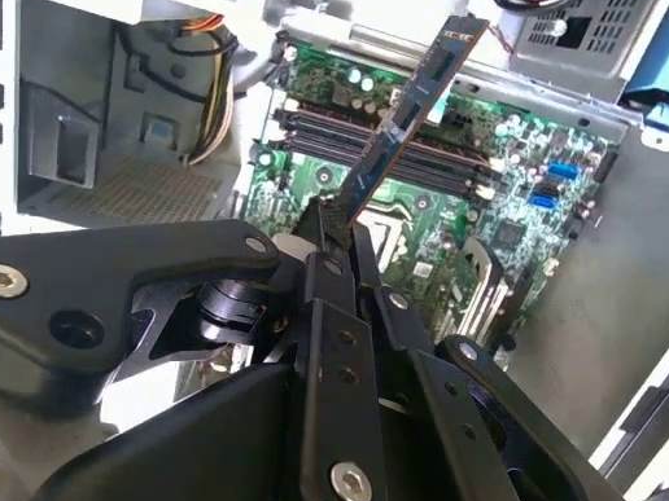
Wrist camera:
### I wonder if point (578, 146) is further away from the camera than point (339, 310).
Yes.

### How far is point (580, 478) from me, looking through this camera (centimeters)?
9.0

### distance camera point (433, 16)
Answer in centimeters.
34.1

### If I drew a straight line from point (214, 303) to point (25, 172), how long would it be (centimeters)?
16.7

